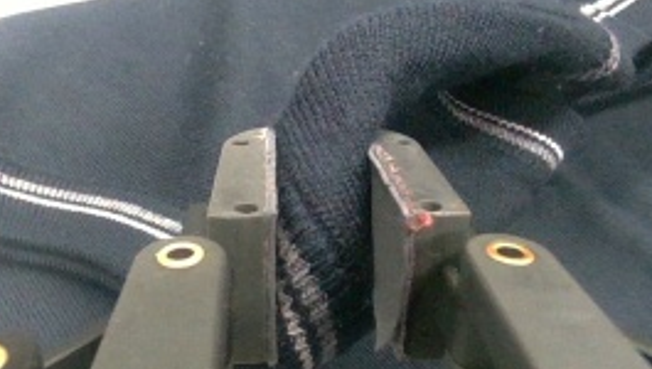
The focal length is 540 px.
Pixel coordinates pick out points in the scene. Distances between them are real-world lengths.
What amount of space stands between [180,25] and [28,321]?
13.3 cm

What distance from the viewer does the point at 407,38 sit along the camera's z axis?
0.132 meters

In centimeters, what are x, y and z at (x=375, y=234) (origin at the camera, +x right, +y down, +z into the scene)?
(0.9, 1.0, 10.6)

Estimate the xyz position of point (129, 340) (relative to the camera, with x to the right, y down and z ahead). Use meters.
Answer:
(-0.023, 0.018, 0.059)

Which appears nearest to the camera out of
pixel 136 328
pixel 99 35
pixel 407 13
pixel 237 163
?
pixel 136 328

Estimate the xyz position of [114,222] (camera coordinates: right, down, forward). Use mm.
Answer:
(-67, 12, 164)

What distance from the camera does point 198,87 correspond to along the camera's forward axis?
0.677ft

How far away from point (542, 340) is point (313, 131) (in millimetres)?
66

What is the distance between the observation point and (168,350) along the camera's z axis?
0.192 ft

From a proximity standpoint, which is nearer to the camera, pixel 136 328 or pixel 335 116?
pixel 136 328

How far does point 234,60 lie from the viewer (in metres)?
0.217

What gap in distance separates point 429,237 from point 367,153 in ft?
0.100

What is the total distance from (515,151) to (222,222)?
0.122 m

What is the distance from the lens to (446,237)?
87 millimetres

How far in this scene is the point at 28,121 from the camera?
6.96 inches

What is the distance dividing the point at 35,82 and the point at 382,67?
134 millimetres

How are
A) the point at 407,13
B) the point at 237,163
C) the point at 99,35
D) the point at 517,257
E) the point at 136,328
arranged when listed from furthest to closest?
the point at 99,35 > the point at 407,13 > the point at 237,163 > the point at 517,257 > the point at 136,328

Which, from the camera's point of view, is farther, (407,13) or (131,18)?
(131,18)

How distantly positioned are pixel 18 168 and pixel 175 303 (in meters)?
0.129

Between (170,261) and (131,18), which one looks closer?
(170,261)

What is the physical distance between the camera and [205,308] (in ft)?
0.219

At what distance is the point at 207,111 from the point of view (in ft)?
0.661

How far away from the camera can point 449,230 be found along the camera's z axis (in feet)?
0.283
